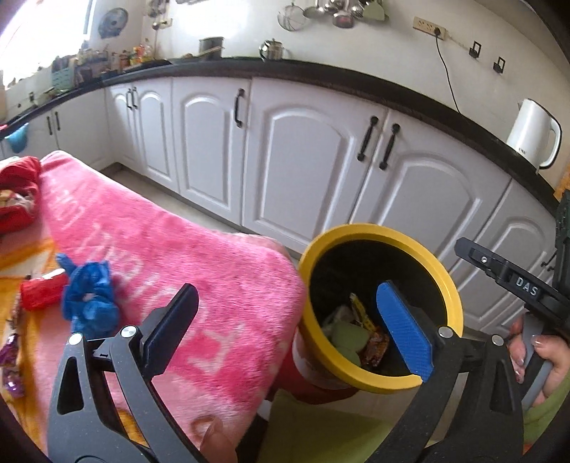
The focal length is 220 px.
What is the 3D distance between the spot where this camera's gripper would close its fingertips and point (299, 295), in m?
0.079

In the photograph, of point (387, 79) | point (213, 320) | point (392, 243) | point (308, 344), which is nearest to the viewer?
point (213, 320)

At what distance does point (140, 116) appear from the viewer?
84.9cm

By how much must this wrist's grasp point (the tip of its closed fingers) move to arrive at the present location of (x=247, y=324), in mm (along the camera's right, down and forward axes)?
(-30, 45, 35)

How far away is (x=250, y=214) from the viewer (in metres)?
0.858

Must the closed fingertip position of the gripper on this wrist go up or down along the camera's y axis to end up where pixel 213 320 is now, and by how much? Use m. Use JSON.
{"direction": "down", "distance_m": 0.042}

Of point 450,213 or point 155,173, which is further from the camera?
point 155,173

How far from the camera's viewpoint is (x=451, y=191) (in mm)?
450

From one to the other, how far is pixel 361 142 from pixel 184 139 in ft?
2.267

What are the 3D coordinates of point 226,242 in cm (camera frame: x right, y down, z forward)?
(-6.3, 1.7, 23.1)

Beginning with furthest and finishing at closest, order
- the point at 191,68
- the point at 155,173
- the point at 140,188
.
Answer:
1. the point at 140,188
2. the point at 155,173
3. the point at 191,68

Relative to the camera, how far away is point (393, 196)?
54.6 cm

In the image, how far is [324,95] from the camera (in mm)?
482

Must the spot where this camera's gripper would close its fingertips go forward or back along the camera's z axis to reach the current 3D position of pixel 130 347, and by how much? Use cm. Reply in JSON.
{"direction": "back", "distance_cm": 7.6}

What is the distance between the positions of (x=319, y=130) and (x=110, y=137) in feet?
4.860

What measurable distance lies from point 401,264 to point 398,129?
12.53 inches

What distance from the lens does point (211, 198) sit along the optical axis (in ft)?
3.023

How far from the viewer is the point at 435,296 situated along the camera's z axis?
0.299 meters

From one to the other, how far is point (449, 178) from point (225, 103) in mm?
700

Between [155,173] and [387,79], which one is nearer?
[387,79]

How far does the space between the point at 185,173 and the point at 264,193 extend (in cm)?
43.5

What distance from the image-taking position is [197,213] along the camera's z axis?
1052mm

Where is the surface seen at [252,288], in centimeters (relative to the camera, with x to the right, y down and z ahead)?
(-3.0, 5.6, 19.4)

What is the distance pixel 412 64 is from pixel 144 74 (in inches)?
47.82

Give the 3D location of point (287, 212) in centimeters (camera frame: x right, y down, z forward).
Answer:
(1.0, -5.0, 76.1)

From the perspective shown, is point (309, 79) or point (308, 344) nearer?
point (308, 344)

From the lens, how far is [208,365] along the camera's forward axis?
0.132m
